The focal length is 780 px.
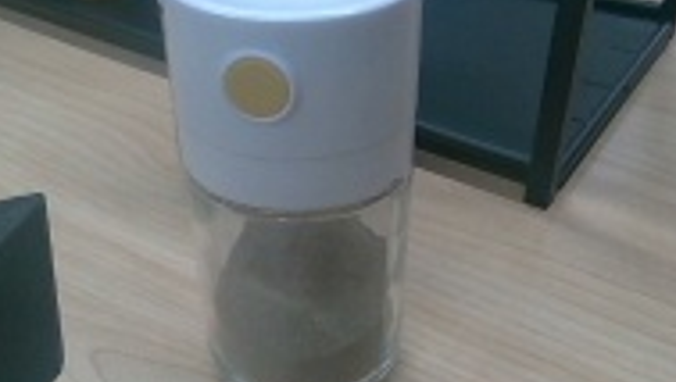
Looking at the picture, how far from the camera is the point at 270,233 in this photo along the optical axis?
208mm

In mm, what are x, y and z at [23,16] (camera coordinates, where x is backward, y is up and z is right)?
(-538, 122, -219)

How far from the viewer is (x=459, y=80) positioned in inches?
17.27

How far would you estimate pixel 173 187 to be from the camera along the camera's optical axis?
369 mm

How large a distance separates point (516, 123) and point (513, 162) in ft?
0.15

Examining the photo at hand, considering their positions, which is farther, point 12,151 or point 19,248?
point 12,151

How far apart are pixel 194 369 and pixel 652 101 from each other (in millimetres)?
298

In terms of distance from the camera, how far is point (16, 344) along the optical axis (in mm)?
83

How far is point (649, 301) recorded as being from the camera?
0.996 feet

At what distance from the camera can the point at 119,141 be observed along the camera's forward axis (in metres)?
0.40

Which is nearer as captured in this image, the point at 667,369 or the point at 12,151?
the point at 667,369

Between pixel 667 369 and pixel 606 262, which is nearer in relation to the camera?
pixel 667 369

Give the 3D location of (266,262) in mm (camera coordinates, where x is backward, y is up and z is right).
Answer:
(-215, -20, -20)

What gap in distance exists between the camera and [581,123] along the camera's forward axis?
0.39m

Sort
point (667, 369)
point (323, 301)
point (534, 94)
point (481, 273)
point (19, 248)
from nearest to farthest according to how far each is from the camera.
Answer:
point (19, 248) < point (323, 301) < point (667, 369) < point (481, 273) < point (534, 94)

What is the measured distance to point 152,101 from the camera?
0.44m

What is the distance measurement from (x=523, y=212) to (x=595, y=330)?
0.246ft

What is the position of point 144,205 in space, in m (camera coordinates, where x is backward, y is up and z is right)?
(-0.356, -0.006, -0.088)

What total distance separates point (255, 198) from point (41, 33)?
378mm

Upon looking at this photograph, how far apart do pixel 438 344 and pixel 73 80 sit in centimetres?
28.6

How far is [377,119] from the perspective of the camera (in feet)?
0.63

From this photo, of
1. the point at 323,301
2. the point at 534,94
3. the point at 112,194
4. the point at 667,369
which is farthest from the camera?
the point at 534,94

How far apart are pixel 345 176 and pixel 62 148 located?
24.7 cm
